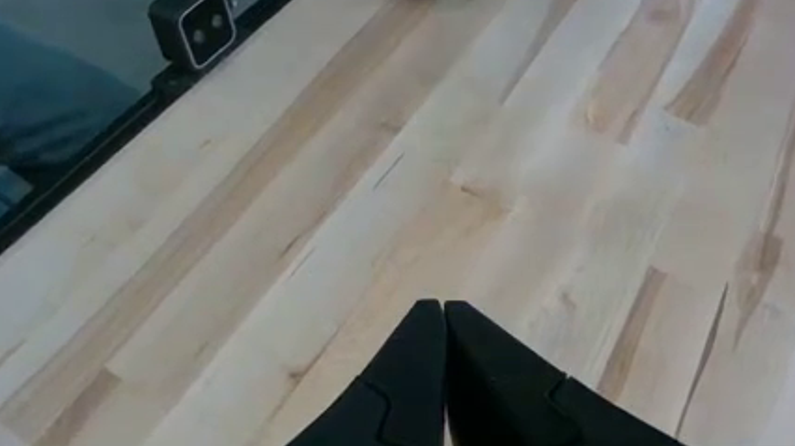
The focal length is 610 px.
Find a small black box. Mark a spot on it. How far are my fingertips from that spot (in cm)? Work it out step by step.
Where the fingertips would meet: pixel (455, 336), depth ≈ 10.9 cm
Small black box: pixel (191, 12), depth ≈ 38.4 cm
Forward = object depth - fingertip depth = 38.4 - 10.9 = 27.5 cm
Right of the fingertips ≈ -14.0 cm
Down from the fingertips ≈ -15.8 cm
Distance = √(forward² + right² + down²) = √(27.5² + (-14.0)² + (-15.8)²) = 34.7 cm
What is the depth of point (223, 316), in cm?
32.6
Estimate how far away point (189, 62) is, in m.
0.41
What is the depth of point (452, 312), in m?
0.10
